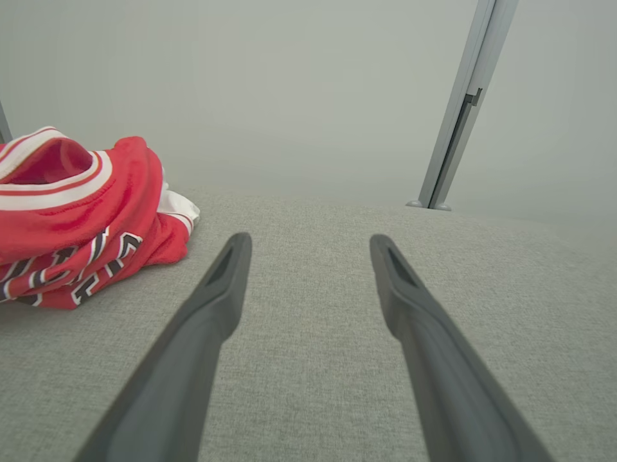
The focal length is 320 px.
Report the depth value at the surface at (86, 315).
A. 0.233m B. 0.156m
A
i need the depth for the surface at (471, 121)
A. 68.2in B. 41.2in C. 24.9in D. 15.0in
C
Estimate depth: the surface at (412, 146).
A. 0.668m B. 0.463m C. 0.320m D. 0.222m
A
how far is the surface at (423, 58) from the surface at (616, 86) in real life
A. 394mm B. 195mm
A
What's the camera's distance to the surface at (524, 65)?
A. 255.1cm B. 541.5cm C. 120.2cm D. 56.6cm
D
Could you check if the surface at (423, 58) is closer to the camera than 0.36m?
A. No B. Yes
A
